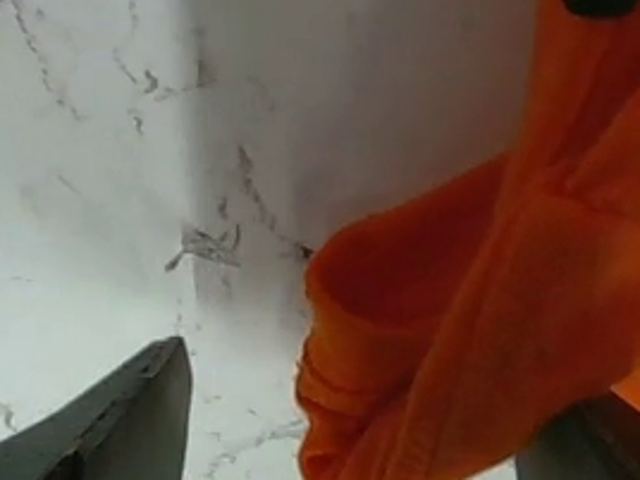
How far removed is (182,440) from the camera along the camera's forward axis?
0.474ft

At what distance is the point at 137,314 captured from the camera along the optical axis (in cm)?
16.7

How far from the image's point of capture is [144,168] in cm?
14.6

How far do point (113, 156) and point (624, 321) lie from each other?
0.079 metres

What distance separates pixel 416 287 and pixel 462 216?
12 millimetres

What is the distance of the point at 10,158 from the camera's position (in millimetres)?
149

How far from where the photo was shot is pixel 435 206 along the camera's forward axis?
136mm

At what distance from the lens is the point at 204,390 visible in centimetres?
17.7

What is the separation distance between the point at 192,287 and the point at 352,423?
0.037 m

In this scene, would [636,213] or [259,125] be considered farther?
[259,125]

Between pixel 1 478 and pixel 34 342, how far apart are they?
0.088m

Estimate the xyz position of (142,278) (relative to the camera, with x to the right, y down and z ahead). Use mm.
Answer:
(-30, 7, 161)

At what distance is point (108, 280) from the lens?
0.163 m

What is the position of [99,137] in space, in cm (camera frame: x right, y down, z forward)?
(-3.3, -1.6, 14.3)

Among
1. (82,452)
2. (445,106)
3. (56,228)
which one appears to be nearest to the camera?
(82,452)

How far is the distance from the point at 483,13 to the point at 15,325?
104 mm

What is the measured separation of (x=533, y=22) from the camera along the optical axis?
120 mm

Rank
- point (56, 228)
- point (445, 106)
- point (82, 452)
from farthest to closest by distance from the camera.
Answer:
point (56, 228), point (445, 106), point (82, 452)

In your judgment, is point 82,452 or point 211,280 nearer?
point 82,452

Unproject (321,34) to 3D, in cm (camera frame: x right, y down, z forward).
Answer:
(0.0, -2.8, 12.6)

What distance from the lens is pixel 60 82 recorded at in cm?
13.8

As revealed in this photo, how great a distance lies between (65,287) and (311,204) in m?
0.050

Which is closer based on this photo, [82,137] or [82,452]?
[82,452]
